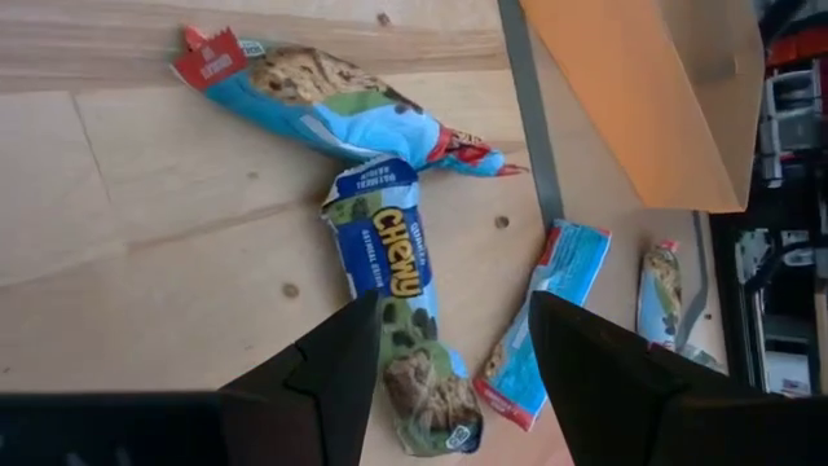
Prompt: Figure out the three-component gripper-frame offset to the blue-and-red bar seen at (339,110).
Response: left by 3.6 cm / up by 4.6 cm / forward by 4.8 cm

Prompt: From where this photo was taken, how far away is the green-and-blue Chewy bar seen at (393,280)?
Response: around 15.4 cm

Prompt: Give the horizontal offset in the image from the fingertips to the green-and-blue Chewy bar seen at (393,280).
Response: left by 1.9 cm

